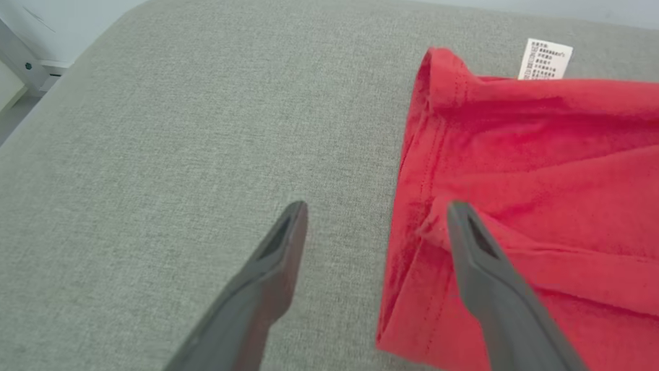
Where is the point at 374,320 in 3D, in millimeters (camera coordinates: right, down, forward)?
(19, 57, 151)

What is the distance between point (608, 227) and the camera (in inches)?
5.92

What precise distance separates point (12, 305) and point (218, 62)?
18.1cm

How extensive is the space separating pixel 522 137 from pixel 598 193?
0.152ft

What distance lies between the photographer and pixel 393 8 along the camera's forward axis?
0.291 meters

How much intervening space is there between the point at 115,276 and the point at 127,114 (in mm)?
114

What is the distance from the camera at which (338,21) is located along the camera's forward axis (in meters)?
0.279

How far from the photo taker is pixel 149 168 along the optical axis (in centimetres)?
21.4

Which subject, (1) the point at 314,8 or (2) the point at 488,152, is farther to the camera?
(1) the point at 314,8

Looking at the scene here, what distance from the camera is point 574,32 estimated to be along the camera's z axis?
25.4 centimetres

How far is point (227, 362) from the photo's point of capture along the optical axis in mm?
64

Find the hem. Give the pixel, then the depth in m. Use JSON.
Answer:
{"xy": [412, 214], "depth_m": 0.164}

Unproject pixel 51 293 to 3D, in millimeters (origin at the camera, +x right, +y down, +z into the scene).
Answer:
(-132, 52, 182)

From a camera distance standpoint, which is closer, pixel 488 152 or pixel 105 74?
pixel 488 152

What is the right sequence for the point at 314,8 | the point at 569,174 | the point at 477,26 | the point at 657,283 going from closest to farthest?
1. the point at 657,283
2. the point at 569,174
3. the point at 477,26
4. the point at 314,8

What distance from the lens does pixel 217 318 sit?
0.071 metres

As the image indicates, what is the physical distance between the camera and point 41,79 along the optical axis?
0.723 meters

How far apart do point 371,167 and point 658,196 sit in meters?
0.145
